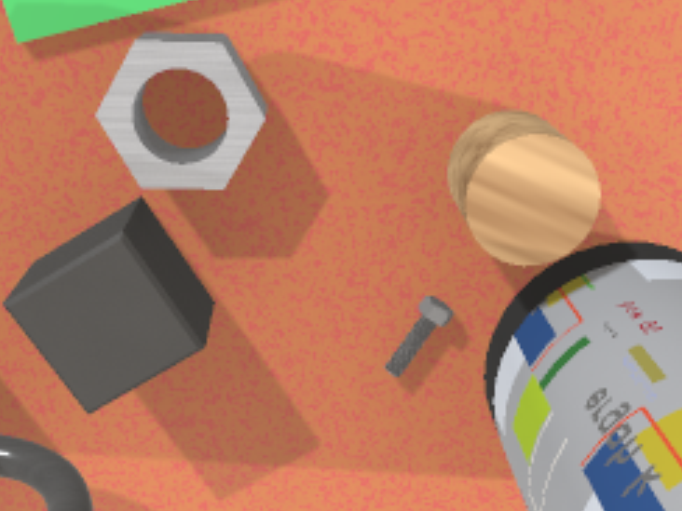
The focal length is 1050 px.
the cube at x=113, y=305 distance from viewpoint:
23 cm
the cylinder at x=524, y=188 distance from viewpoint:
23 cm
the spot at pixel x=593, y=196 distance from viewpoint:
23 cm
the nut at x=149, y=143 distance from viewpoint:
24 cm
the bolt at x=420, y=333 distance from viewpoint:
26 cm
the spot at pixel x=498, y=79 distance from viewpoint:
25 cm
